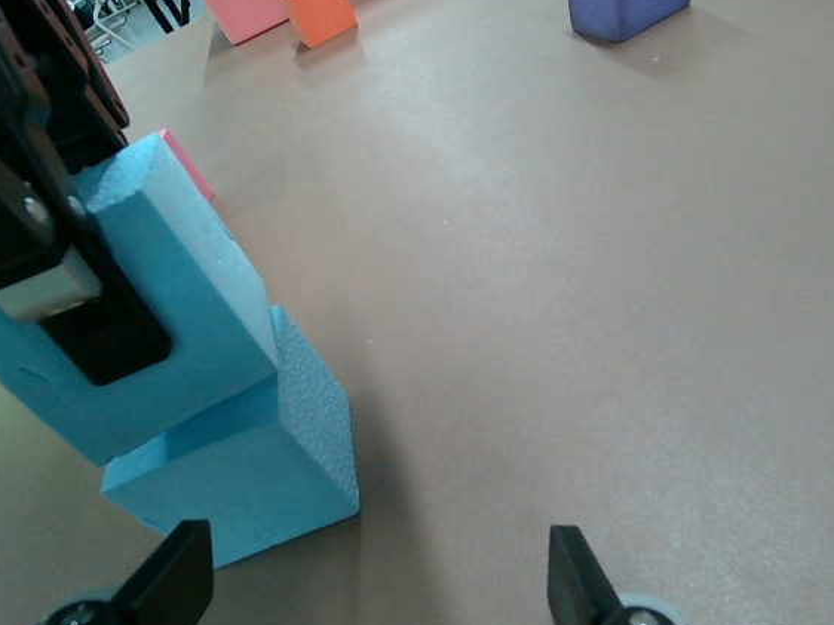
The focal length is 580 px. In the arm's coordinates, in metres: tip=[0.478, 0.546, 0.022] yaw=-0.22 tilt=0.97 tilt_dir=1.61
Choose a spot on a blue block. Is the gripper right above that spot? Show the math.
Blue block: pixel (260, 465)
Spot straight below the gripper: (422, 577)
Gap right in the picture ≈ -0.038 m
Gap up in the picture ≈ 0.023 m
Picture right, in the arm's axes = (cos(yaw), sin(yaw)) = (cos(-0.22), sin(-0.22)) = (0.976, -0.218)
Picture up, in the arm's axes = (-sin(yaw), cos(yaw)) = (0.218, 0.976)
Move = gap right × picture right + gap up × picture up = -0.038 × (0.976, -0.218) + 0.023 × (0.218, 0.976) = (-0.032, 0.031) m
Goal = tip + move = (0.478, 0.546) + (-0.032, 0.031) = (0.446, 0.577) m
Distance to move = √((-0.032)² + 0.031²) = 0.045 m
Lined up (within 0.02 m)? 0.045 ≥ 0.02, so no
